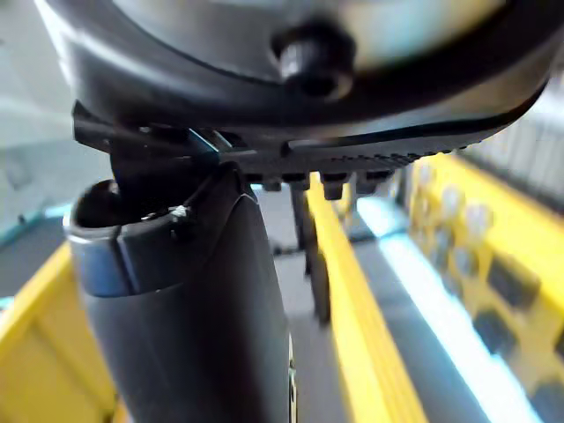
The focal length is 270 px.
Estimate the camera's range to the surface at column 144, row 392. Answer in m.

0.057

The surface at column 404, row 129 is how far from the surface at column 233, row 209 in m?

0.047

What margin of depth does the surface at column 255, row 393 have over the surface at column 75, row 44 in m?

0.020

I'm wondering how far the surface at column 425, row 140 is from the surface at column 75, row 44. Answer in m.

0.079

